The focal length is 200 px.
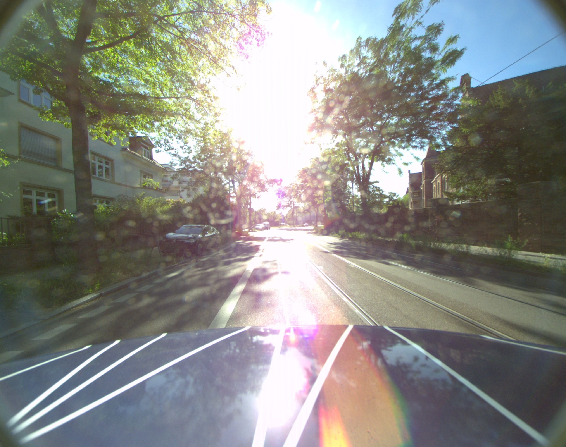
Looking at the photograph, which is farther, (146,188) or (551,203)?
(146,188)

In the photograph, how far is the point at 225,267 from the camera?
26.0 feet

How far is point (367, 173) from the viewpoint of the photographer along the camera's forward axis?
14.2 meters

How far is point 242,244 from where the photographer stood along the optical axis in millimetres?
16312

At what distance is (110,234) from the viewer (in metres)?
9.90

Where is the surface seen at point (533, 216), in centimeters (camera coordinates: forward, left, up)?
(786, -988, 36)

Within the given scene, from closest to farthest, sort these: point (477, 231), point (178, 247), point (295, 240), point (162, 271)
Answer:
point (162, 271) < point (178, 247) < point (477, 231) < point (295, 240)

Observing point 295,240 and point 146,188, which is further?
point 146,188

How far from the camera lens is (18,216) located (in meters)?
10.3

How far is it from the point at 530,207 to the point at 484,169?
20.8 feet

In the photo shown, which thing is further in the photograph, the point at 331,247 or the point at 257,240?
the point at 257,240

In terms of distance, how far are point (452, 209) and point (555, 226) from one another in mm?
4380

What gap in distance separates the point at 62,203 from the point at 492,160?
1054 inches

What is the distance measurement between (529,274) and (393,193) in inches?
3092

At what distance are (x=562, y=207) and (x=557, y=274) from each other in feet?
13.1

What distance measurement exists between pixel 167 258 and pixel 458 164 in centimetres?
2009

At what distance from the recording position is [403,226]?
52.4 feet

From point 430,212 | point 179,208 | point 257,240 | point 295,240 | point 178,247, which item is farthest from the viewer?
point 179,208

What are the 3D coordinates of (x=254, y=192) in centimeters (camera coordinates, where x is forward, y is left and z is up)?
(4015, 596, 665)

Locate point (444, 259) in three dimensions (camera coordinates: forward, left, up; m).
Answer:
(8.16, -6.57, -1.37)

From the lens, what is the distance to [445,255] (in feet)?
27.5

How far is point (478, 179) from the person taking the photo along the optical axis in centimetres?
1598

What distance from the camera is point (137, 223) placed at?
13596 mm
